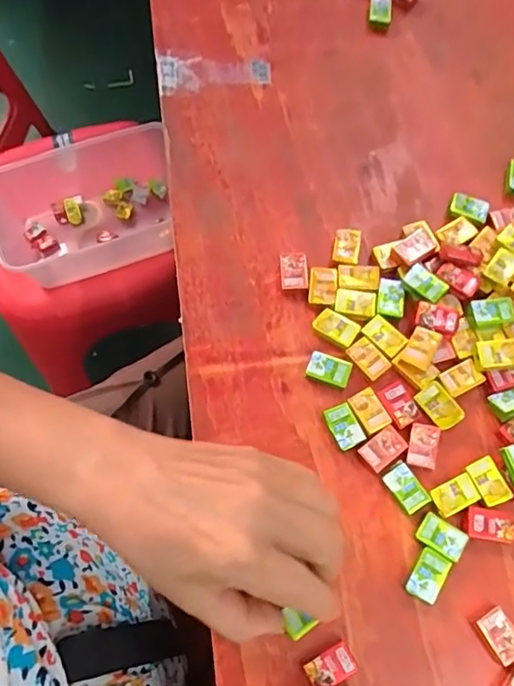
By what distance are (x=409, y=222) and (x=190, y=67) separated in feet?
0.657

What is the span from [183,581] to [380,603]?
11.2cm

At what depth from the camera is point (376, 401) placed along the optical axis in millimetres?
307

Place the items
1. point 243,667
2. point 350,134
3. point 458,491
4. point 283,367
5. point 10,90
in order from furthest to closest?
1. point 10,90
2. point 350,134
3. point 283,367
4. point 458,491
5. point 243,667

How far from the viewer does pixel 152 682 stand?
0.307 metres

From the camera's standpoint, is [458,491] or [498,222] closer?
[458,491]

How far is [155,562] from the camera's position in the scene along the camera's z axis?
22.7 centimetres

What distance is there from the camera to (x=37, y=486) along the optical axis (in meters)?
0.243

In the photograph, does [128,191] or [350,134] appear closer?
[350,134]

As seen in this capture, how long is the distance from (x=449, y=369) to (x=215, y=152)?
216 millimetres

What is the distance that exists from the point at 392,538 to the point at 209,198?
9.77 inches

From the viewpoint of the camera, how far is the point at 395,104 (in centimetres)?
40.3

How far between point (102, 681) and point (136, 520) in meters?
0.137

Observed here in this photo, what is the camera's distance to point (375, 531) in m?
0.284

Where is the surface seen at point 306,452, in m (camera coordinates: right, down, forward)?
(0.029, 0.064, 0.302)

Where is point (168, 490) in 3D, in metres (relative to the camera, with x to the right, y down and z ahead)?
(-0.039, 0.065, 0.229)

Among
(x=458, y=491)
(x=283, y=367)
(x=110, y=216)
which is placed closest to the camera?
(x=458, y=491)

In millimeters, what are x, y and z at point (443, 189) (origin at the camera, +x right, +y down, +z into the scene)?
(129, -104, 371)

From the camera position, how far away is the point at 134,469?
23.8cm

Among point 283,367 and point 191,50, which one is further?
point 191,50

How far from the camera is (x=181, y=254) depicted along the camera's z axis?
35.4 cm

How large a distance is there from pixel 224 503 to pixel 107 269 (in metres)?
0.517

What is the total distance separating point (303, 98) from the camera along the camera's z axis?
1.335 feet
